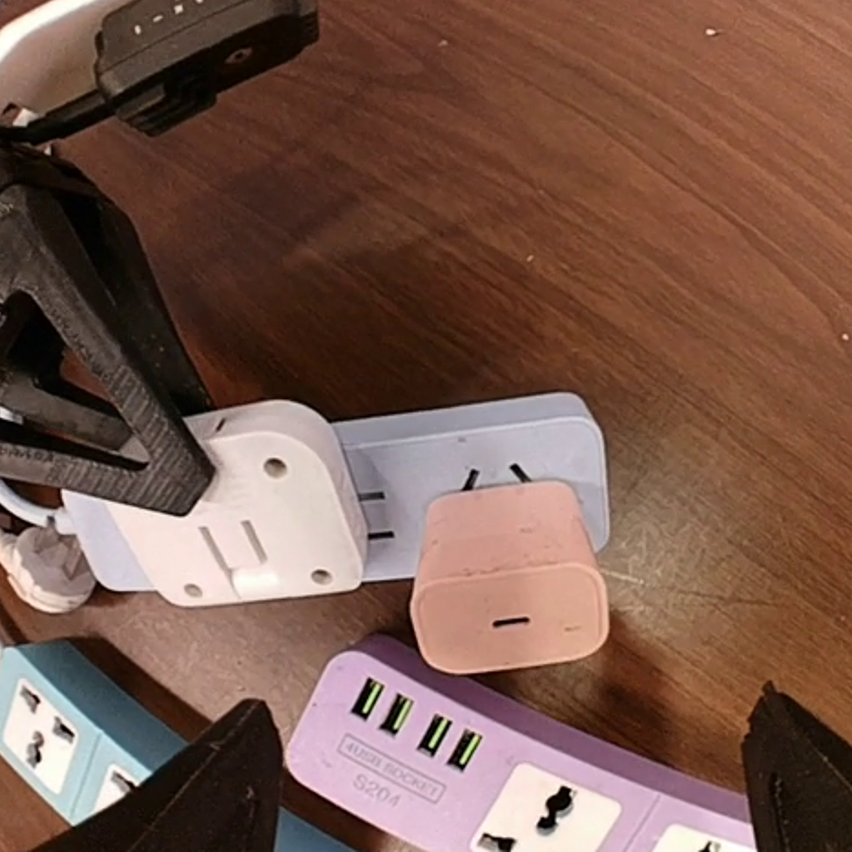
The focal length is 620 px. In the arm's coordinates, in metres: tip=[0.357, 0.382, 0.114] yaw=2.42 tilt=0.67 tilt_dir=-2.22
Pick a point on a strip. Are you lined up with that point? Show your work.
Strip: pixel (477, 466)
Going straight down, the gripper lands at: (531, 657)
Gap right in the image ≈ -0.012 m
Gap up in the image ≈ 0.057 m
Image right, in the arm's axes = (cos(yaw), sin(yaw)) = (cos(2.42), sin(2.42)) = (-0.751, 0.661)
Image up, in the arm's axes = (-sin(yaw), cos(yaw)) = (-0.661, -0.751)
Move = gap right * image right + gap up * image up = -0.012 * (-0.751, 0.661) + 0.057 * (-0.661, -0.751) = (-0.029, -0.051) m
Target = tip + move = (0.357, 0.382) + (-0.029, -0.051) = (0.328, 0.331) m
Distance to move = sqrt((-0.029)^2 + (-0.051)^2) = 0.059 m
Lined up (within 0.02 m)? 0.059 >= 0.02, so no
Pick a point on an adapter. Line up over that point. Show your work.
Adapter: pixel (258, 506)
Going straight down, the gripper lands at: (531, 657)
Gap right in the image ≈ -0.064 m
Gap up in the image ≈ 0.045 m
Image right, in the arm's axes = (cos(yaw), sin(yaw)) = (cos(2.42), sin(2.42)) = (-0.751, 0.661)
Image up, in the arm's axes = (-sin(yaw), cos(yaw)) = (-0.661, -0.751)
Move = gap right * image right + gap up * image up = -0.064 * (-0.751, 0.661) + 0.045 * (-0.661, -0.751) = (0.018, -0.076) m
Target = tip + move = (0.357, 0.382) + (0.018, -0.076) = (0.375, 0.306) m
Distance to move = sqrt(0.018^2 + (-0.076)^2) = 0.078 m
Lined up before the move (within 0.02 m)? 0.078 >= 0.02, so no
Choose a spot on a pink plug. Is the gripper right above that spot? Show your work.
Pink plug: pixel (509, 588)
Going straight down, the gripper lands at: (531, 657)
Gap right in the image ≈ -0.003 m
Gap up in the image ≈ 0.026 m
Image right, in the arm's axes = (cos(yaw), sin(yaw)) = (cos(2.42), sin(2.42)) = (-0.751, 0.661)
Image up, in the arm's axes = (-sin(yaw), cos(yaw)) = (-0.661, -0.751)
Move = gap right * image right + gap up * image up = -0.003 * (-0.751, 0.661) + 0.026 * (-0.661, -0.751) = (-0.015, -0.022) m
Target = tip + move = (0.357, 0.382) + (-0.015, -0.022) = (0.342, 0.360) m
Distance to move = sqrt((-0.015)^2 + (-0.022)^2) = 0.027 m
Lined up (within 0.02 m)? 0.027 >= 0.02, so no
